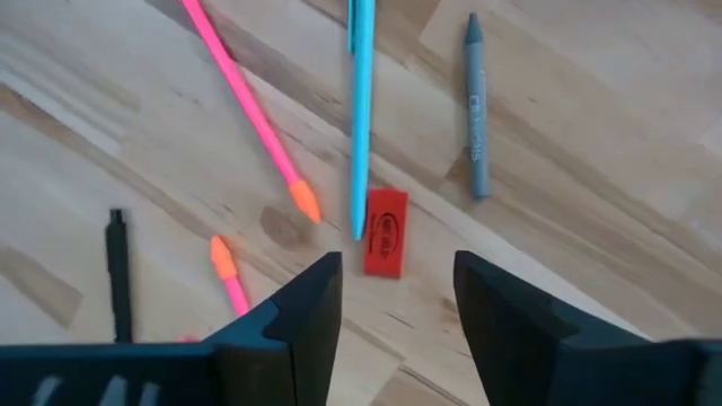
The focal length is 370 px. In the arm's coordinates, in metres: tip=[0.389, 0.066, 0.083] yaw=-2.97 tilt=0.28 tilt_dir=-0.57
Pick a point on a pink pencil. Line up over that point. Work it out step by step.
Pink pencil: at (251, 118)
Where the gripper would land: (423, 210)
Error right in the picture ≈ -0.093 m
Error up in the picture ≈ 0.048 m
Picture right, in the arm's axes = (cos(yaw), sin(yaw)) = (cos(-2.97), sin(-2.97)) = (-0.985, -0.171)
Picture up, in the arm's axes = (-sin(yaw), cos(yaw)) = (0.171, -0.985)
Move = error right × picture right + error up × picture up = -0.093 × (-0.985, -0.171) + 0.048 × (0.171, -0.985) = (0.100, -0.031) m
Goal = tip + move = (0.389, 0.066) + (0.100, -0.031) = (0.489, 0.035) m
Length of the move = √(0.100² + (-0.031)²) = 0.105 m
Already lined up (within 0.02 m)? 0.105 ≥ 0.02, so no
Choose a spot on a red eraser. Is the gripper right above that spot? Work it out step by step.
Red eraser: at (384, 247)
Where the gripper would land: (423, 210)
Error right in the picture ≈ -0.021 m
Error up in the picture ≈ -0.021 m
Picture right, in the arm's axes = (cos(yaw), sin(yaw)) = (cos(-2.97), sin(-2.97)) = (-0.985, -0.171)
Picture up, in the arm's axes = (-sin(yaw), cos(yaw)) = (0.171, -0.985)
Move = error right × picture right + error up × picture up = -0.021 × (-0.985, -0.171) + (-0.021) × (0.171, -0.985) = (0.017, 0.024) m
Goal = tip + move = (0.389, 0.066) + (0.017, 0.024) = (0.406, 0.090) m
Length of the move = √(0.017² + 0.024²) = 0.029 m
Lined up (within 0.02 m)? 0.029 ≥ 0.02, so no
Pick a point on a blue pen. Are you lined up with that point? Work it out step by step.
Blue pen: at (361, 114)
Where the gripper would land: (423, 210)
Error right in the picture ≈ -0.032 m
Error up in the picture ≈ 0.049 m
Picture right, in the arm's axes = (cos(yaw), sin(yaw)) = (cos(-2.97), sin(-2.97)) = (-0.985, -0.171)
Picture up, in the arm's axes = (-sin(yaw), cos(yaw)) = (0.171, -0.985)
Move = error right × picture right + error up × picture up = -0.032 × (-0.985, -0.171) + 0.049 × (0.171, -0.985) = (0.040, -0.043) m
Goal = tip + move = (0.389, 0.066) + (0.040, -0.043) = (0.429, 0.023) m
Length of the move = √(0.040² + (-0.043)²) = 0.059 m
Lined up (within 0.02 m)? 0.059 ≥ 0.02, so no
